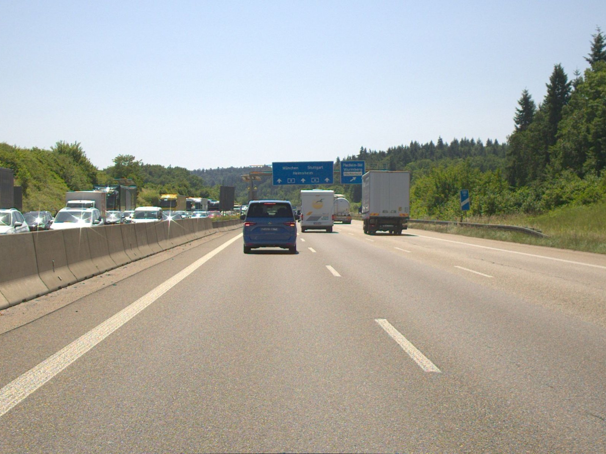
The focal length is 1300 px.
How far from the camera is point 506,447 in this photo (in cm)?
831

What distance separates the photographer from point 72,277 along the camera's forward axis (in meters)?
25.6

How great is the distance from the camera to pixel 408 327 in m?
16.9

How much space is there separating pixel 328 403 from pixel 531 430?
6.05 ft

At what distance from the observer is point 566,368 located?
12557 mm

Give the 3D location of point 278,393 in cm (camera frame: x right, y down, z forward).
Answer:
(-20, 136, 1066)

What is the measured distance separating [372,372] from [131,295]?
11088mm

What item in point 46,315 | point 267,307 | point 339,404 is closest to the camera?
point 339,404

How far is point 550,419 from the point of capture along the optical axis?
9579mm

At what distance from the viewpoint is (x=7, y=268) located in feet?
67.2

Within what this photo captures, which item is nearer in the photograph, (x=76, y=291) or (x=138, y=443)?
(x=138, y=443)

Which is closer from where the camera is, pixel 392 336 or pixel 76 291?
pixel 392 336

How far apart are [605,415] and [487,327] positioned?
7185mm

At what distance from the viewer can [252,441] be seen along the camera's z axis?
845 cm

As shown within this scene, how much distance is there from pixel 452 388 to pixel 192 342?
14.4ft

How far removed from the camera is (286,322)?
17.6 meters

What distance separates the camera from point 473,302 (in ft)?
69.2

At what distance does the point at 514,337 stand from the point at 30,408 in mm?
7376

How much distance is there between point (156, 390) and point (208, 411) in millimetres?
1208

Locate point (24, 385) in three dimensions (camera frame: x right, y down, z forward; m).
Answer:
(-2.39, 1.35, 11.07)

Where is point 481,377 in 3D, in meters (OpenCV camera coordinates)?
(1.63, 1.37, 11.83)

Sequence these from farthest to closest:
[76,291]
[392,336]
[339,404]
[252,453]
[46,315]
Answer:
[76,291]
[46,315]
[392,336]
[339,404]
[252,453]

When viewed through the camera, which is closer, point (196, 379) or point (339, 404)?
point (339, 404)
